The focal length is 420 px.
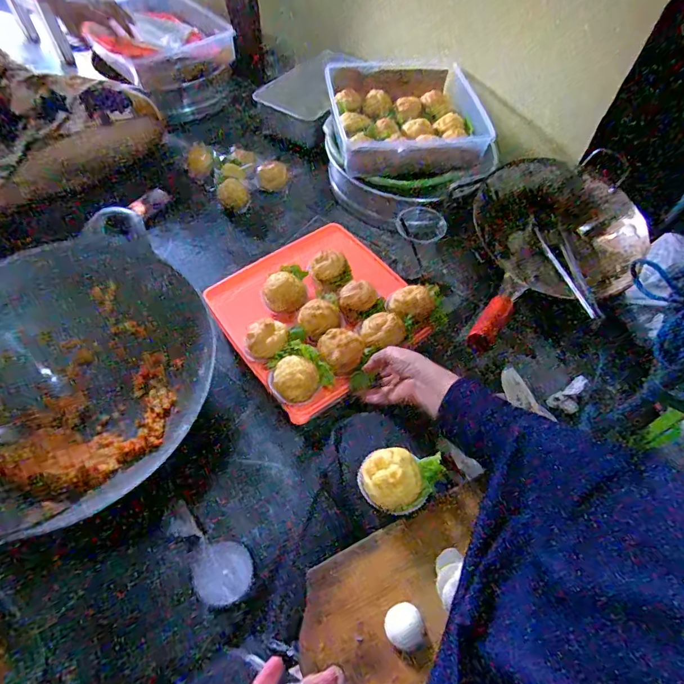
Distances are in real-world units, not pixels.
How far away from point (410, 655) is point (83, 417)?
0.54m

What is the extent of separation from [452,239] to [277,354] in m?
0.42

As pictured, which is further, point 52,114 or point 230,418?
point 52,114

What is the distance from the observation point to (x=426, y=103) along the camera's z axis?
2.995ft

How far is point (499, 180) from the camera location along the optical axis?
2.664ft

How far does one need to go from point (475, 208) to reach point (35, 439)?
81.3cm

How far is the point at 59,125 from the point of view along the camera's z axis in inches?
34.68

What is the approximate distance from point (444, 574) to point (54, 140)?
1.06 meters

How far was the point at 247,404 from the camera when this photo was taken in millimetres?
658

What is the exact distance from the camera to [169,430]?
0.61m

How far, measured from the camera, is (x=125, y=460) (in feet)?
1.91

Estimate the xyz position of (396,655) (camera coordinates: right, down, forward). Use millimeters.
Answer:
(51, 293, 393)

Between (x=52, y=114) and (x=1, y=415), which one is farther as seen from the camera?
(x=52, y=114)

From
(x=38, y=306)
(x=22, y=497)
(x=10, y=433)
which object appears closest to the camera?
(x=22, y=497)

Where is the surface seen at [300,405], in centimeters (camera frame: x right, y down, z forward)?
(-5.8, 8.8, 58.5)

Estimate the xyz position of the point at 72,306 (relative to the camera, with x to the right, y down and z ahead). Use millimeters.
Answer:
(-447, -59, 699)

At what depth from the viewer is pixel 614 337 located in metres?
0.64

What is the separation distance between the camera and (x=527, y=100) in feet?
2.92

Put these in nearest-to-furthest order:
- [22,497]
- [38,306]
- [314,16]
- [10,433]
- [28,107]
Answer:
[22,497] → [10,433] → [38,306] → [28,107] → [314,16]

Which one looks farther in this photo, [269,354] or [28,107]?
[28,107]

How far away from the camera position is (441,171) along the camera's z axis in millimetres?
816

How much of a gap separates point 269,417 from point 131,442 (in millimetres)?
197

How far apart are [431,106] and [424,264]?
366mm
